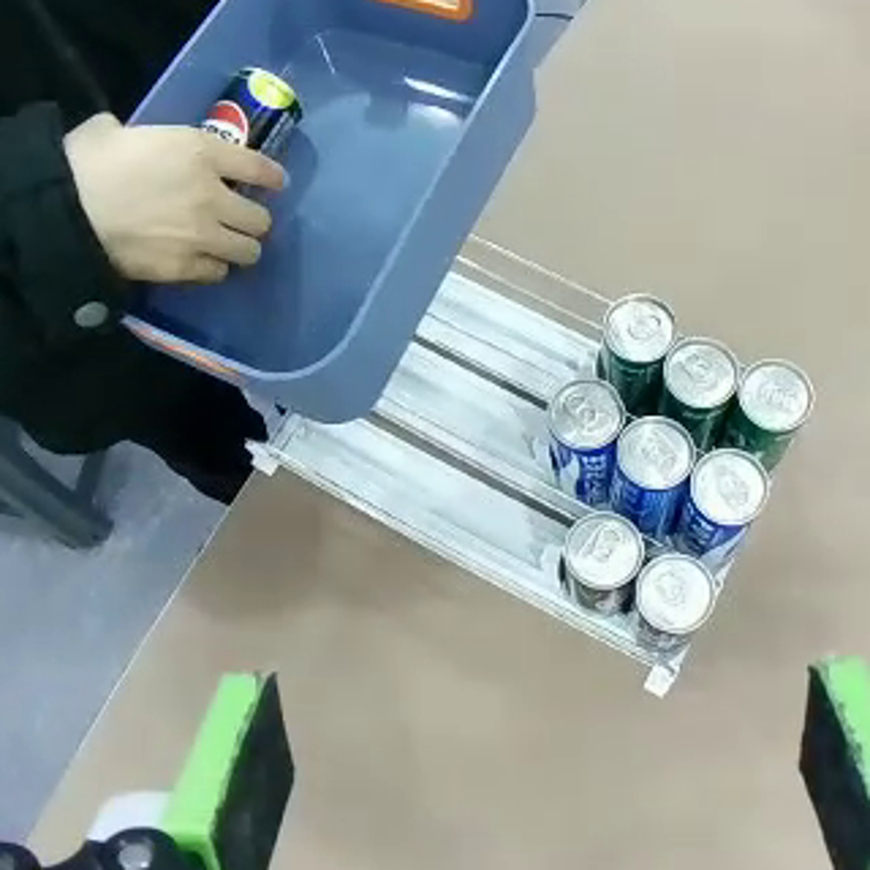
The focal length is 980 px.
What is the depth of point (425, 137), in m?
0.61
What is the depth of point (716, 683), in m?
0.71
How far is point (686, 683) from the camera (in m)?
0.71
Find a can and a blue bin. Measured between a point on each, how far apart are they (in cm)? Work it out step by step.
Can: pixel (656, 452), depth ≈ 63.0 cm
Blue bin: pixel (414, 93), depth ≈ 61.9 cm
Gap in the image plane ≈ 28.3 cm
Depth gap = 63.0 - 61.9 = 1.1 cm
Distance = √(gap in the image plane² + depth gap²) = √(28.3² + 1.1²) = 28.3 cm
